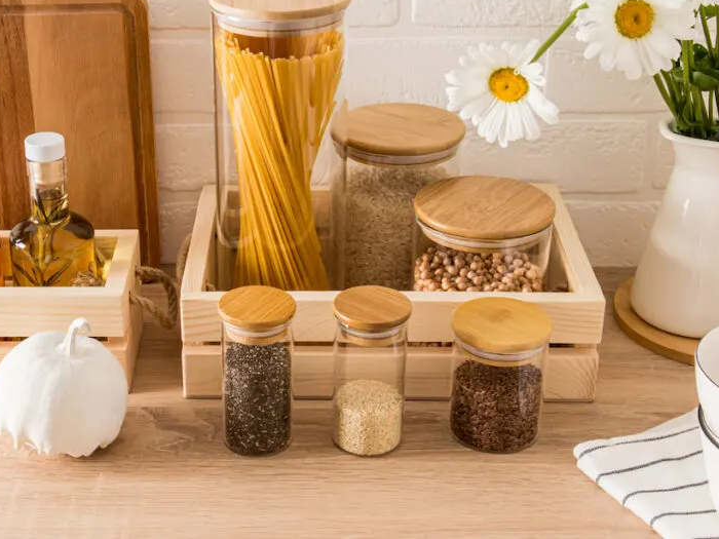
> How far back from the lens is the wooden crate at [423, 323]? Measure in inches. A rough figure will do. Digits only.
53
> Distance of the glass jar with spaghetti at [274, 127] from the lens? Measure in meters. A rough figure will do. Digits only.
1.33
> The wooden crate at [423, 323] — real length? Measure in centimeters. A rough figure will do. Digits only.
34
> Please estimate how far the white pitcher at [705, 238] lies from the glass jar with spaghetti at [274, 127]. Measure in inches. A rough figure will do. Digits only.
14
